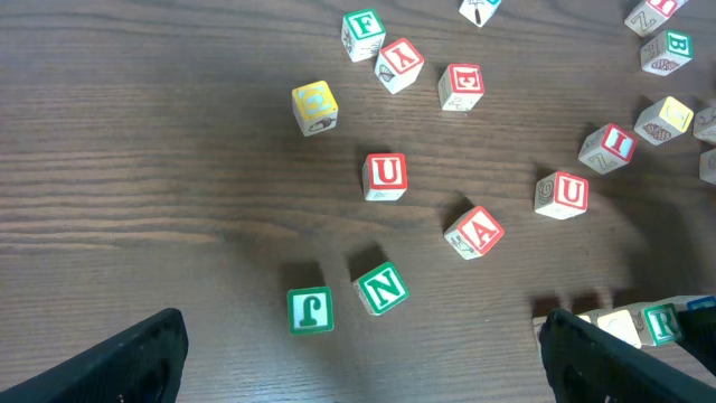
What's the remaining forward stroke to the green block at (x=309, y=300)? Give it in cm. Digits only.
13
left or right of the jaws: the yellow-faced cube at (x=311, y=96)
left
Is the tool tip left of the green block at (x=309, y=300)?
No
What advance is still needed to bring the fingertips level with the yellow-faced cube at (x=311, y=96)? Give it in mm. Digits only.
234
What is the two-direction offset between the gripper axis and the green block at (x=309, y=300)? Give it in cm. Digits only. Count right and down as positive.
(-4, 10)
